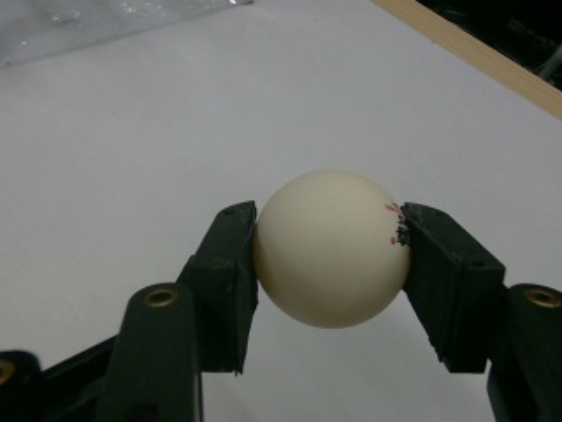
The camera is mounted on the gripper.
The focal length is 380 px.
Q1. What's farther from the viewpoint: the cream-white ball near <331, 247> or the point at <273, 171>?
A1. the point at <273, 171>

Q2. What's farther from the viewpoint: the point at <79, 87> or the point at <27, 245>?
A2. the point at <79, 87>

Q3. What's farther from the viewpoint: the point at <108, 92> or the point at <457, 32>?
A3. the point at <457, 32>

